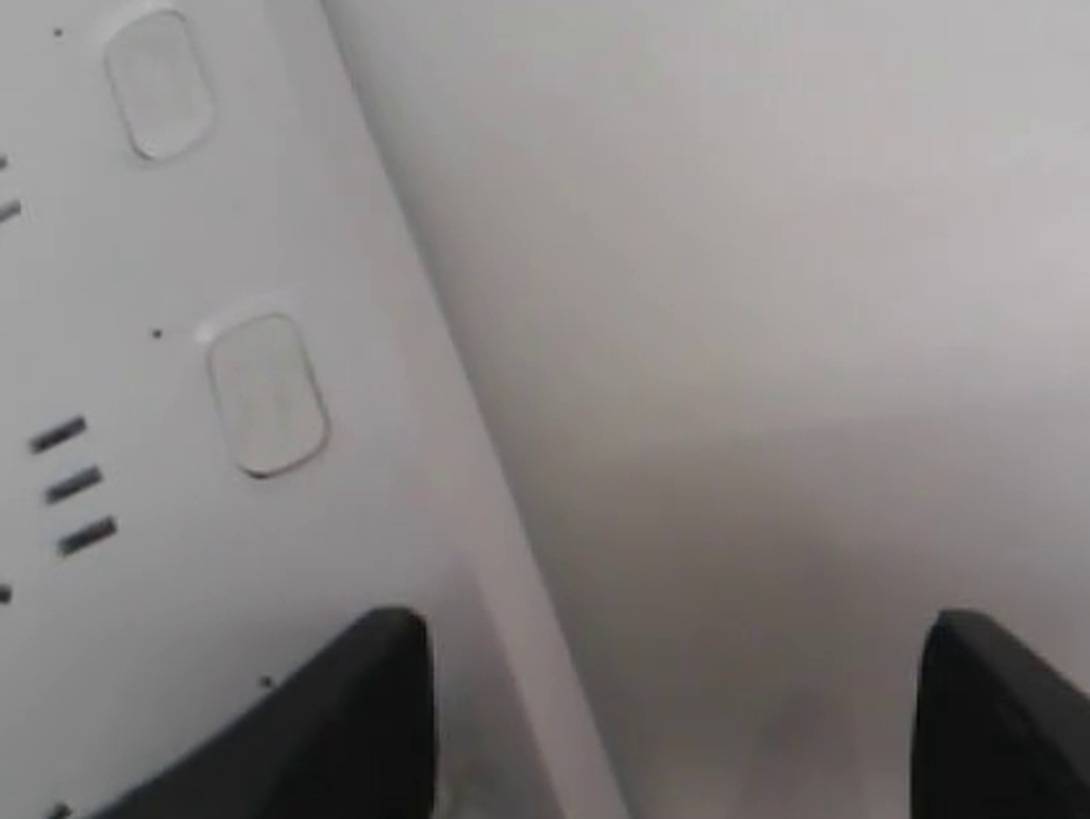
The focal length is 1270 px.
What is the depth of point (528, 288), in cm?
16.6
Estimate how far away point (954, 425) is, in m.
0.153
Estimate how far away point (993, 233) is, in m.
0.156
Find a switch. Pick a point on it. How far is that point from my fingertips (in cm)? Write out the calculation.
Where the fingertips would meet: at (672, 768), depth ≈ 12.0 cm
Switch: at (264, 393), depth ≈ 14.2 cm
Forward = object depth − fingertip depth = 14.2 − 12.0 = 2.2 cm
Right of the fingertips ≈ -4.5 cm
Down from the fingertips ≈ -3.5 cm
Distance = √(forward² + right² + down²) = √(2.2² + (-4.5)² + (-3.5)²) = 6.1 cm
